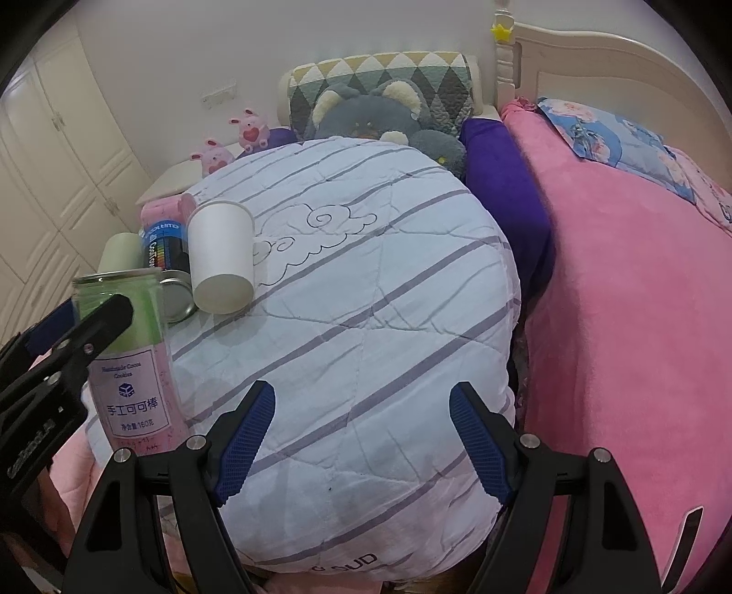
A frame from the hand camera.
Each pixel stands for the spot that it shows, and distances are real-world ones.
- How far is the spot at pixel (572,152) to the spot at pixel (400,240)?
- Approximately 746 mm.
- What's the as-the-crow-flies distance from the spot at pixel (514,155) to the spot at pixel (306,465)?
- Close to 746 mm.
- How far into the scene is the spot at pixel (332,82), counting from the camera?
- About 739 mm.
- What depth would a depth sensor at the camera report for the spot at pixel (514,155)?
- I'd estimate 543 mm.
- Give the depth of the spot at pixel (572,152) relative to the camera.
- It's roughly 529 mm from the lens.
